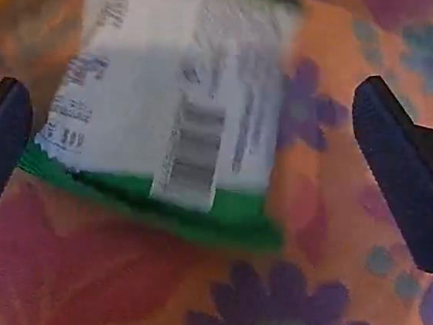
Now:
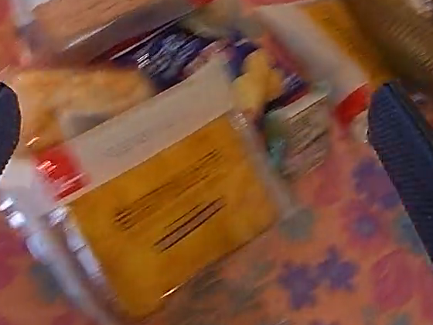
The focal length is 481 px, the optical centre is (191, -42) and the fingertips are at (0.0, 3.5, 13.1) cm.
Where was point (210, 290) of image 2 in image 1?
[55, 34]
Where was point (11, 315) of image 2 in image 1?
out of view
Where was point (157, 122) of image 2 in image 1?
out of view
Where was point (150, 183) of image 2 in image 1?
out of view
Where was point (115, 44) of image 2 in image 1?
out of view
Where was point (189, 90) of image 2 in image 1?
out of view
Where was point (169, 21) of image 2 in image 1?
out of view
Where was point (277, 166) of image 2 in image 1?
out of view
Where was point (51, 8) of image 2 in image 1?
out of view
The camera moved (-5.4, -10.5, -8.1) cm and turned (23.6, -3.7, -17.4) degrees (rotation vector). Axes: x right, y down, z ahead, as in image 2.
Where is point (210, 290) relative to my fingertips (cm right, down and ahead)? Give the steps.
Match in image 1: (55, 34)
Lens distortion: large, but it mostly cancels out here
Without the rotation = (55, 34) rotated by (-23.6, 3.7, 17.4) degrees = (20, 208)
Disparity in x = 20 − 210 = -190 px
Pixels from centre = 20 − 191 = -171 px
Depth = (focal length × move right − pixels from centre × move ahead) / disparity = (481 × (-5.4) − (-171) × (-8.1)) / (-190) = (-2597.4 − 1385.1) / (-190) = -3982.5 / (-190) = 21.0 cm
Right of the camera ≈ 1.0 cm
Down from the camera ≈ 17.6 cm
From the fingertips = (right, down, depth) − fingertips = (1.0, 17.6, 21.0) − (0.0, 3.5, 13.1) = (1.0, 14.1, 7.9) cm
Is that point where the fingertips would close? no
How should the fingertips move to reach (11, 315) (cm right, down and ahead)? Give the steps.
Match in image 1: out of view, so can't triangulate
Depth ≈ 15.9 cm
Right of the camera ≈ -8.0 cm
Down from the camera ≈ 15.9 cm
From the fingertips = (right, down, depth) − fingertips = (-8.0, 15.9, 15.9) − (0.0, 3.5, 13.1) = (-8.0, 12.4, 2.8) cm
Is that point where the fingertips would close? no
